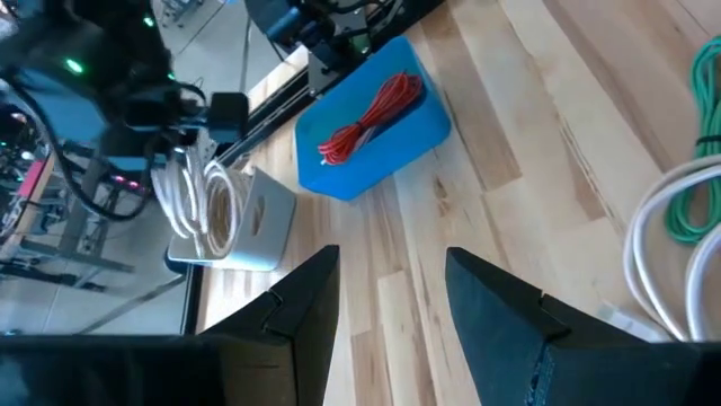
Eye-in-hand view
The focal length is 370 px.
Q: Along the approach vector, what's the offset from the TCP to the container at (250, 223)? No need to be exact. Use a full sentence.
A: The approach depth from the fingertips to the container at (250, 223) is about 34 centimetres.
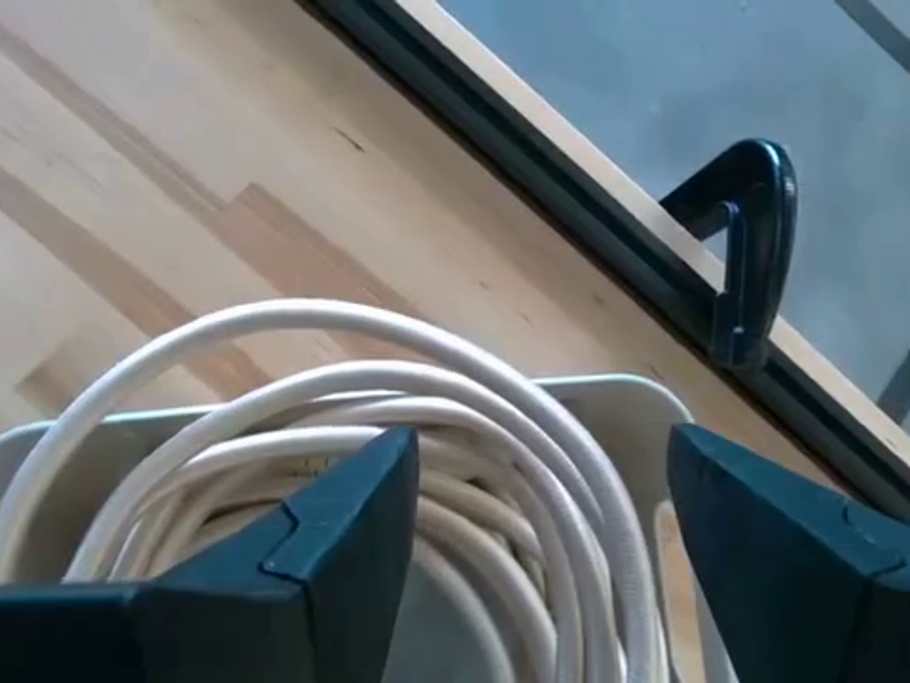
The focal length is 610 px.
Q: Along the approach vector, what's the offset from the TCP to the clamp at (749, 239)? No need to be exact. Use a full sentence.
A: The approach depth from the fingertips to the clamp at (749, 239) is about 16 centimetres.
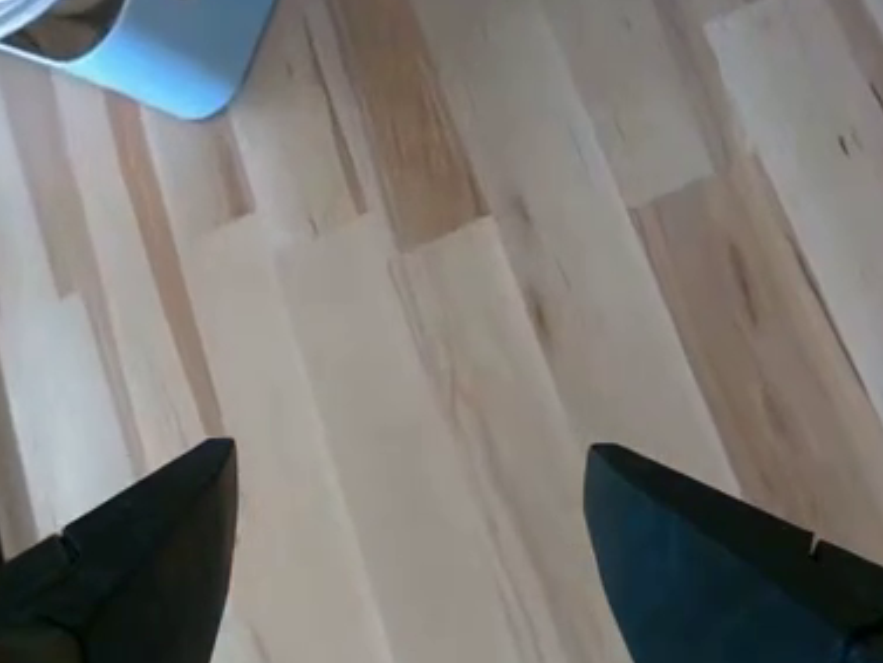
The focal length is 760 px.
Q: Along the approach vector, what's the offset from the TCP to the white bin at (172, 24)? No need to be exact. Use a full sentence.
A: The approach depth from the fingertips to the white bin at (172, 24) is about 21 centimetres.
